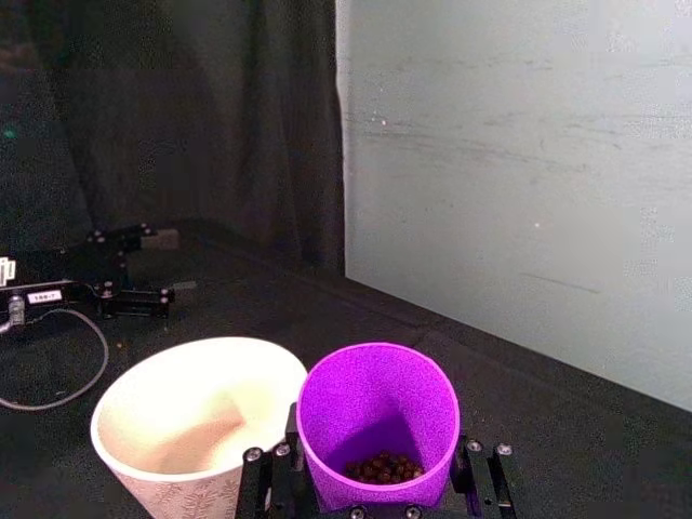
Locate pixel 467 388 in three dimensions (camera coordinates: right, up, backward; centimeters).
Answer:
(11.4, -12.0, -39.5)

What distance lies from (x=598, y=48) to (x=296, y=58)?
51.6 centimetres

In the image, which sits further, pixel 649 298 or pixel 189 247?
pixel 189 247

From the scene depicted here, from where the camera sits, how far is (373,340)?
0.467m

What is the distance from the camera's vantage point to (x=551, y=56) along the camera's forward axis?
61.2cm

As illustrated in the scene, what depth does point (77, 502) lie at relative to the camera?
29.0 cm

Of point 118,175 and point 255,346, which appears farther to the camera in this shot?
point 118,175

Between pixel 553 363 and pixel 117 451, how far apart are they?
385 millimetres

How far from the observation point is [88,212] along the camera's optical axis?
2.537 feet

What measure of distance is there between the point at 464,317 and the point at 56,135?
2.628 feet

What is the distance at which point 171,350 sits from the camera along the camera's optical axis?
31.9cm

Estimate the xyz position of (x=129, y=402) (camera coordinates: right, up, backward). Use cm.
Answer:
(-14.8, -9.8, -29.0)

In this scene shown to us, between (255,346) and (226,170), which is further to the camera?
(226,170)

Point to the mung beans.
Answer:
(384, 467)

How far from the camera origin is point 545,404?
0.373 metres

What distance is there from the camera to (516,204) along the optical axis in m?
0.712

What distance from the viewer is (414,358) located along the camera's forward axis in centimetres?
15.6

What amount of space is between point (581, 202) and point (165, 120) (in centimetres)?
72.9
